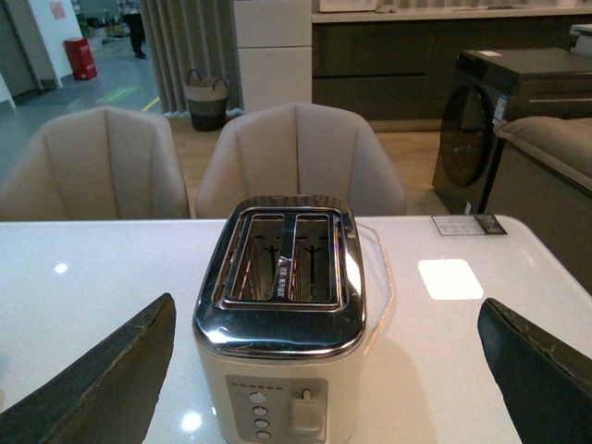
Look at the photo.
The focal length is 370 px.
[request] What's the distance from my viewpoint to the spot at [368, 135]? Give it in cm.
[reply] 90.1
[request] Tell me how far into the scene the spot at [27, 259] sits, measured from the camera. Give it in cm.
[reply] 69.2
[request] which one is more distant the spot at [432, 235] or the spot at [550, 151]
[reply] spot at [550, 151]
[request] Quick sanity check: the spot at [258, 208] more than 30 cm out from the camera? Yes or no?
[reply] yes
